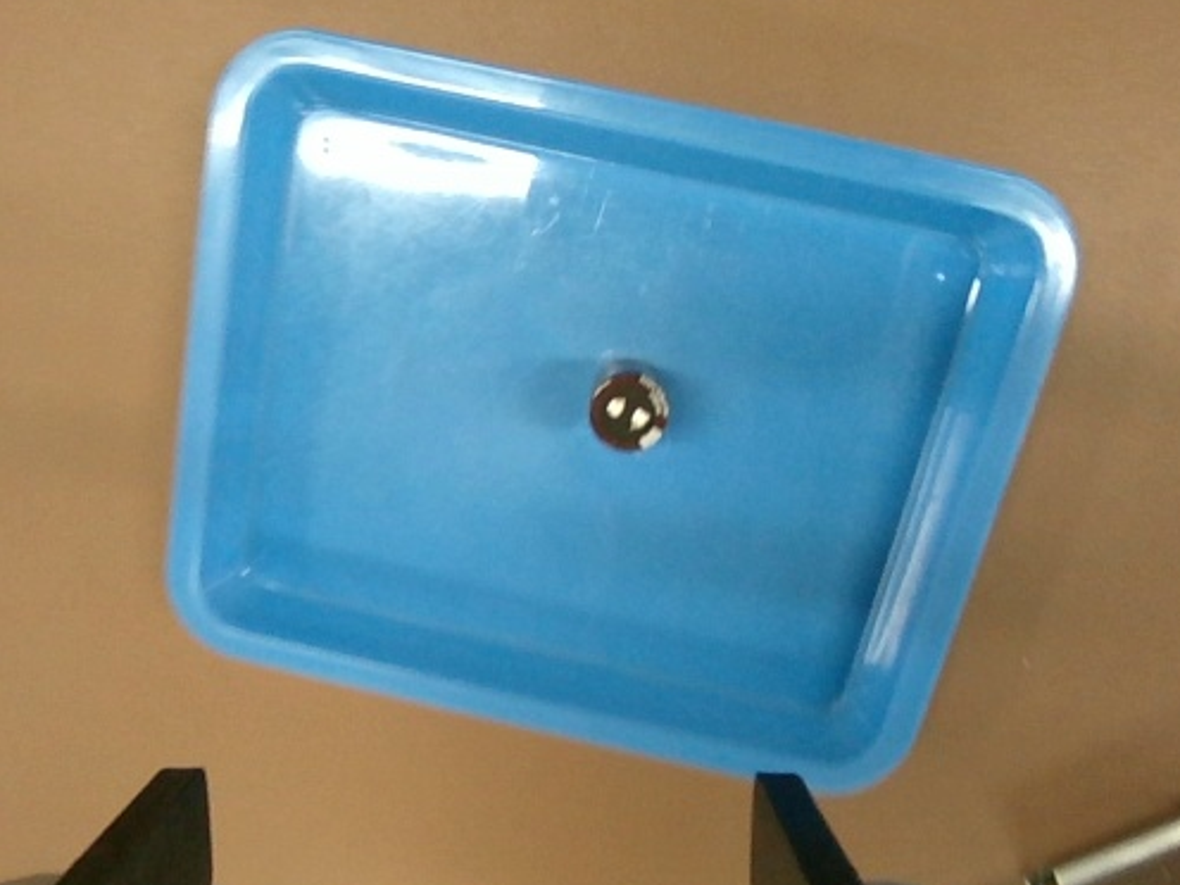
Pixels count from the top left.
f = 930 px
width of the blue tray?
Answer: 13.3 inches
